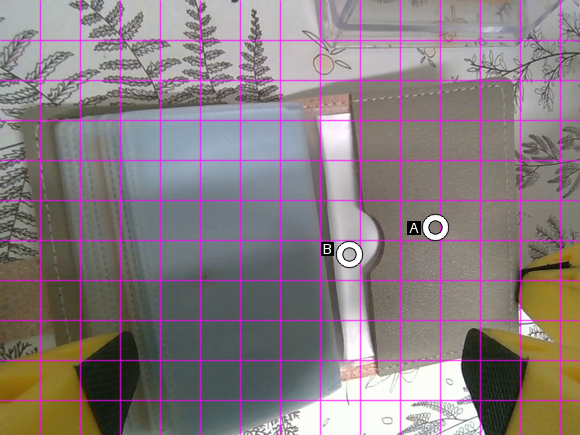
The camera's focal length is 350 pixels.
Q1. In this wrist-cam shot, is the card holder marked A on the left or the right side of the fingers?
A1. Right

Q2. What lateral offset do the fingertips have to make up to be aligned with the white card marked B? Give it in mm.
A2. Right 18 millimeters

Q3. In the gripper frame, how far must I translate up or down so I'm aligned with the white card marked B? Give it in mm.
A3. Up 5 millimeters

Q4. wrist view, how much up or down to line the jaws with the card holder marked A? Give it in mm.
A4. Up 13 millimeters

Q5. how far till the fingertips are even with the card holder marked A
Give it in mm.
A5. 44 millimeters

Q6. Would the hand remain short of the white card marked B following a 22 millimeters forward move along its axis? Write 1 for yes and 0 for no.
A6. 1

